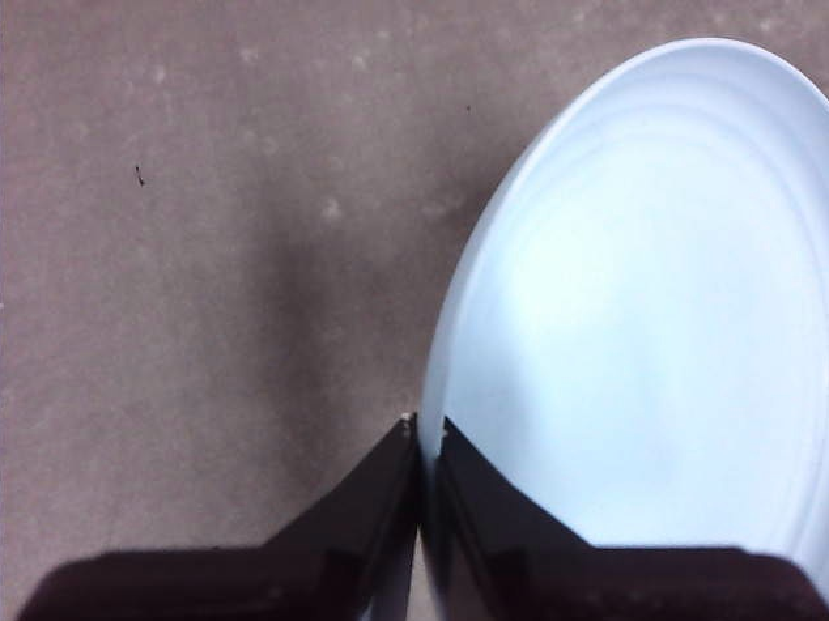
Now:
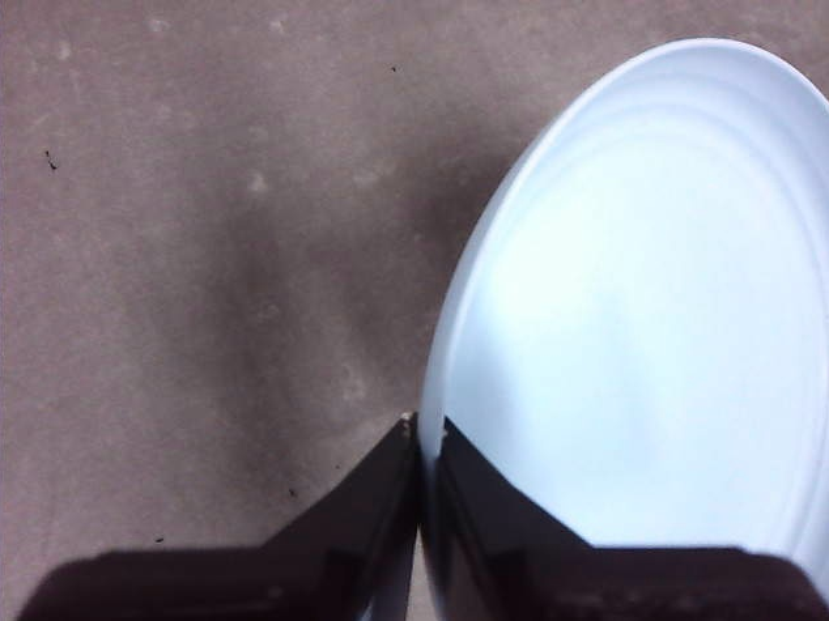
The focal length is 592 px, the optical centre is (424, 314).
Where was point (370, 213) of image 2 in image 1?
[437, 244]
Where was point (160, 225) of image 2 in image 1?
[237, 243]
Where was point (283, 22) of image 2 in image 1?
[365, 58]
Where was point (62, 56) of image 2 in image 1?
[157, 79]
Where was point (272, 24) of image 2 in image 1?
[355, 59]
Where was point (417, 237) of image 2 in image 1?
hidden
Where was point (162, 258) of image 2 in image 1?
[238, 274]
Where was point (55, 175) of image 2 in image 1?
[143, 190]
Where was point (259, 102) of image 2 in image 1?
[338, 132]
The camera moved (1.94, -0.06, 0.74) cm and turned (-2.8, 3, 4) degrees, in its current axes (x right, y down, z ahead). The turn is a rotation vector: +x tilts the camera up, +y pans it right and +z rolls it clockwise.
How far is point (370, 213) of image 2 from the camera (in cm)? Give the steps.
In image 1: (437, 244)
Lens distortion: small
Corrected for the turn = (437, 244) rotated by (2.8, -3, -4) degrees = (400, 215)
Disparity in x = 400 − 370 = 30 px
Pixels from centre = 400 − 424 = -24 px
Depth = (focal length × move right − pixels from centre × move ahead) / disparity = (592 × 1.94 − (-24) × 0.74) / 30 = (1148.48 − (-17.76)) / 30 = 1166.24 / 30 = 38.9 cm
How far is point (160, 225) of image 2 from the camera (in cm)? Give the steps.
In image 1: (237, 243)
Lens distortion: small
Corrected for the turn = (237, 243) rotated by (2.8, -3, -4) degrees = (195, 227)
Disparity in x = 195 − 160 = 35 px
Pixels from centre = 195 − 424 = -229 px
Depth = (focal length × move right − pixels from centre × move ahead) / disparity = (592 × 1.94 − (-229) × 0.74) / 35 = (1148.48 − (-169.46)) / 35 = 1317.94 / 35 = 37.7 cm
